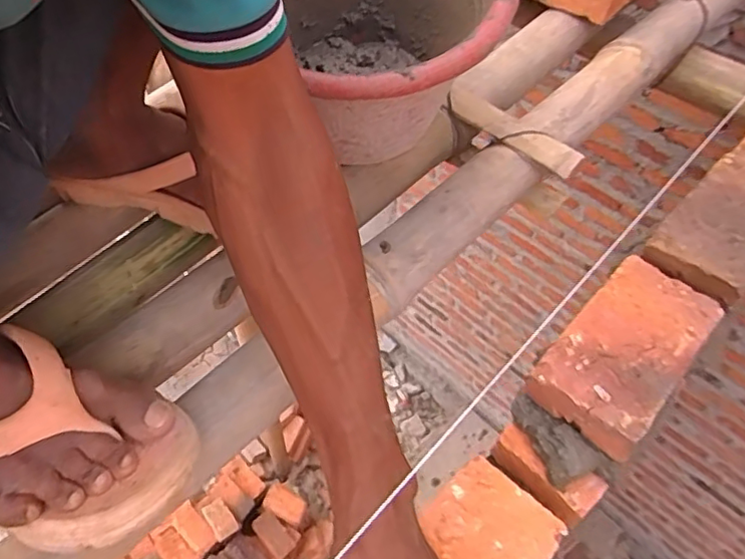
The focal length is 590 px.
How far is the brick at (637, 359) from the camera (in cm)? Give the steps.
Opposite edges: (678, 280), (572, 424)
Actual size: about 14.0 cm
Apparent size = sqrt((678 - 572)^2 + (424 - 280)^2) = 179 px
Distance from the camera = focal length * actual size / apparent size = 590 * 14.0 / 179 = 46.1 cm
